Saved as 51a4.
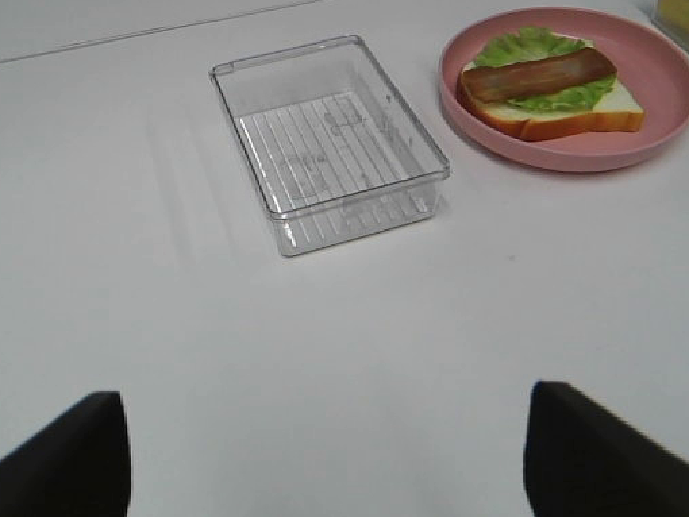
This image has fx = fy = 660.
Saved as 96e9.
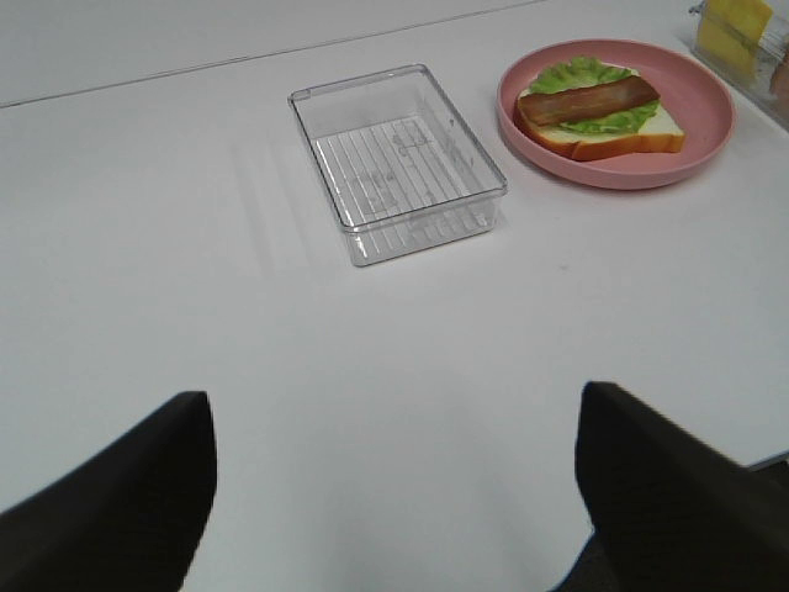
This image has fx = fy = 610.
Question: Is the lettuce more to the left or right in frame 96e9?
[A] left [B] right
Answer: B

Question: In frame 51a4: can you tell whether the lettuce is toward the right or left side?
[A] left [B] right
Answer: B

